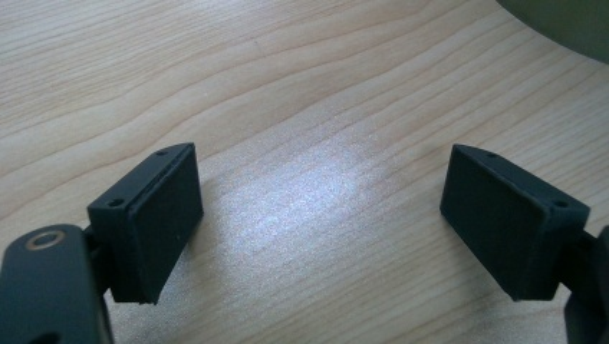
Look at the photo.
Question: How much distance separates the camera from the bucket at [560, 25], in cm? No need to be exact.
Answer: 13

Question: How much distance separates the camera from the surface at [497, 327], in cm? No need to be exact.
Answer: 9

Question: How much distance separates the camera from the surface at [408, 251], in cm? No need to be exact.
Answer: 10

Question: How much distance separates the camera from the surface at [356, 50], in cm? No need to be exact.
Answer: 13

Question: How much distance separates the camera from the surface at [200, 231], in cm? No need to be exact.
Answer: 10

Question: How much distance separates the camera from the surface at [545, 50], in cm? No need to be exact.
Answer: 13

